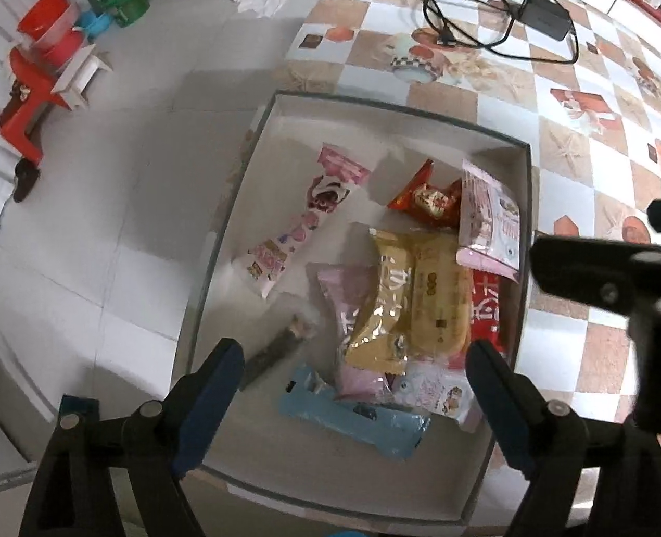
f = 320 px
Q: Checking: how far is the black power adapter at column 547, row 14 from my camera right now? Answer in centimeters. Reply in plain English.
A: From the viewpoint of this photo, the black power adapter at column 547, row 14 is 22.9 centimeters away.
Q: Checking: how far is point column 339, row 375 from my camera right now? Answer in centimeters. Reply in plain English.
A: From the viewpoint of this photo, point column 339, row 375 is 19.1 centimeters away.
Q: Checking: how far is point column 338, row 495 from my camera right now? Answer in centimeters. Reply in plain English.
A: From the viewpoint of this photo, point column 338, row 495 is 18.9 centimeters away.
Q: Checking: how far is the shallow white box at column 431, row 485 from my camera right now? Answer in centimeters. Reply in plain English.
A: From the viewpoint of this photo, the shallow white box at column 431, row 485 is 18.9 centimeters away.
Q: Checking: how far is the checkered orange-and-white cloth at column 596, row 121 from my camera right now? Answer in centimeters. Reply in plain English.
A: From the viewpoint of this photo, the checkered orange-and-white cloth at column 596, row 121 is 23.2 centimeters away.
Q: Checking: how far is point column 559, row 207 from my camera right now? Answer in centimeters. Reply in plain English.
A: From the viewpoint of this photo, point column 559, row 207 is 22.5 centimeters away.
